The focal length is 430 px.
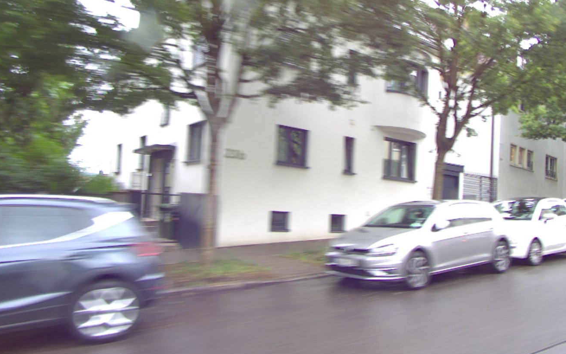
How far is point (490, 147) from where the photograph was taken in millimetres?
21601

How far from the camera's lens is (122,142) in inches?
799

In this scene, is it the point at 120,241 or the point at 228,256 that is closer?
the point at 120,241

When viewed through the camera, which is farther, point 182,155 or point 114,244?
point 182,155

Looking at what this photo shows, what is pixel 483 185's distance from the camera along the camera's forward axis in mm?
21686

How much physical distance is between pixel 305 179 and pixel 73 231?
9.88 metres

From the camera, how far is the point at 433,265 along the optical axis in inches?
292

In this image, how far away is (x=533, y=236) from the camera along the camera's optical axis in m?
9.77

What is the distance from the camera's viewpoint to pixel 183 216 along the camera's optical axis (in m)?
11.5

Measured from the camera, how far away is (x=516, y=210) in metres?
11.6

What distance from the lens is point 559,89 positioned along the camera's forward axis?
44.5 feet

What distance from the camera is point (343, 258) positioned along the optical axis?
286 inches

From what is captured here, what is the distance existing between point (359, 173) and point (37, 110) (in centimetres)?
1122

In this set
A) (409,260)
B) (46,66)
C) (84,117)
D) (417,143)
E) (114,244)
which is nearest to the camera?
(114,244)

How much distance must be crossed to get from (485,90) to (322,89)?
19.0 ft

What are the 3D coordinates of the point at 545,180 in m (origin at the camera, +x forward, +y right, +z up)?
(26.22, 15.77, -0.19)

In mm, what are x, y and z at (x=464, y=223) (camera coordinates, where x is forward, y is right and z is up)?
(8160, 3416, -836)

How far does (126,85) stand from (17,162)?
2899 millimetres

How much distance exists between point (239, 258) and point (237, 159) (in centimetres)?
372

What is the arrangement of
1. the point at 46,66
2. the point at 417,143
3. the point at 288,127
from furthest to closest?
the point at 417,143 → the point at 288,127 → the point at 46,66

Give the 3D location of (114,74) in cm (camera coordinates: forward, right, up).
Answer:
(806, -322, 187)

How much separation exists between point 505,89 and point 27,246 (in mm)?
12540

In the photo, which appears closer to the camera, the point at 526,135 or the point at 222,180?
the point at 222,180
